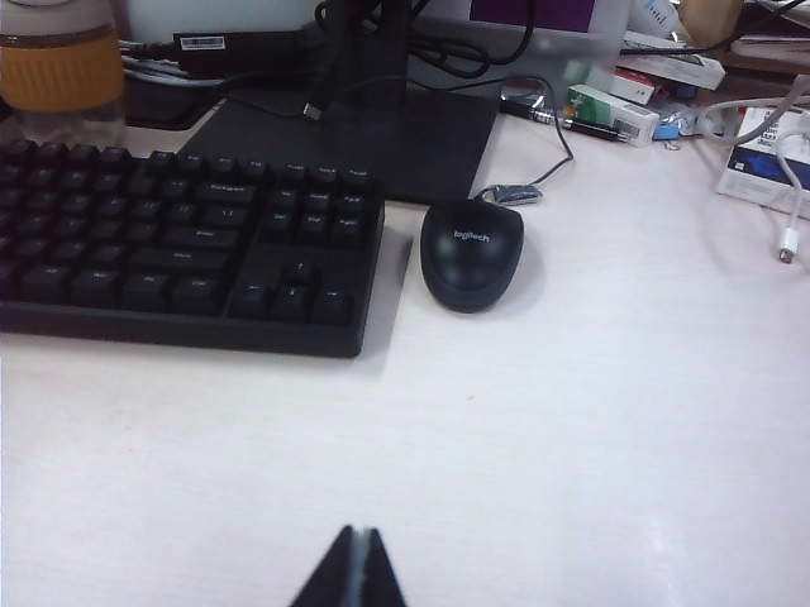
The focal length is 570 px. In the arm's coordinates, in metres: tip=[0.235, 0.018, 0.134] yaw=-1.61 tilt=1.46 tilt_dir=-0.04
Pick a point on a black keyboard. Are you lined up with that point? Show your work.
Black keyboard: pixel (177, 242)
Going straight down, the gripper lands: below the picture
Offset right in the picture ≈ -0.111 m
Offset up in the picture ≈ 0.198 m
Picture right, in the arm's axes = (cos(yaw), sin(yaw)) = (cos(-1.61), sin(-1.61)) = (-0.039, -0.999)
Picture up, in the arm's axes = (-sin(yaw), cos(yaw)) = (0.999, -0.039)
Move = offset right × picture right + offset up × picture up = -0.111 × (-0.039, -0.999) + 0.198 × (0.999, -0.039) = (0.202, 0.103) m
Target = tip + move = (0.235, 0.018) + (0.202, 0.103) = (0.437, 0.121) m
Distance to move = √(0.202² + 0.103²) = 0.227 m
Lined up (within 0.02 m)? 0.227 ≥ 0.02, so no
